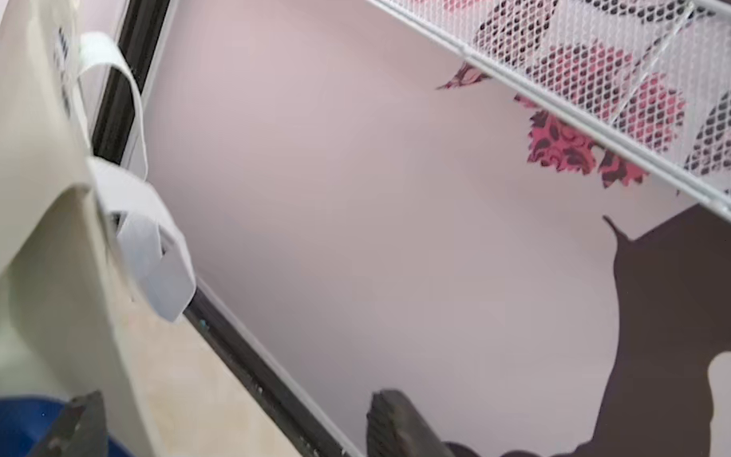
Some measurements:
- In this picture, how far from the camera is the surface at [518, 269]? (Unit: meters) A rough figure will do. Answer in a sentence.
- The distance between the lens and the surface at [518, 269] is 0.41m.
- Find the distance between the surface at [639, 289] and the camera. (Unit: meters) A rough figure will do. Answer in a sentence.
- The surface at [639, 289] is at a depth of 0.38m.
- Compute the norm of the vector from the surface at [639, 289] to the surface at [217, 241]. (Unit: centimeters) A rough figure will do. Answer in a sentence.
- The distance separating the surface at [639, 289] and the surface at [217, 241] is roughly 34cm.
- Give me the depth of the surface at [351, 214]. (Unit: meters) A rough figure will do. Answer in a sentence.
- In camera coordinates, the surface at [351, 214] has a depth of 0.46m.
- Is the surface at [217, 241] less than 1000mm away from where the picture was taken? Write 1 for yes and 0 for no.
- 1
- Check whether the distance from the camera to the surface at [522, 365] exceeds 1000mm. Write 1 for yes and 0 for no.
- 0
